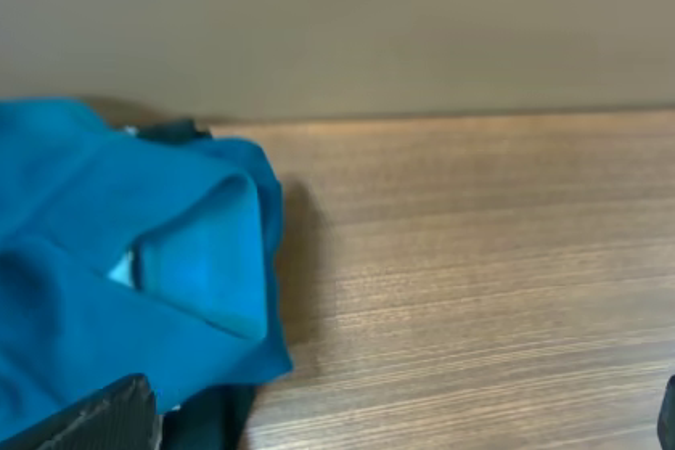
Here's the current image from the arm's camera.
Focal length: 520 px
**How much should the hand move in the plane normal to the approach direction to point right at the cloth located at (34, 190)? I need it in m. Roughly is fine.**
left: 0.23 / down: 0.05

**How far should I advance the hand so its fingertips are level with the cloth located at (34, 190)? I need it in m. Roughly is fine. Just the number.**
0.21

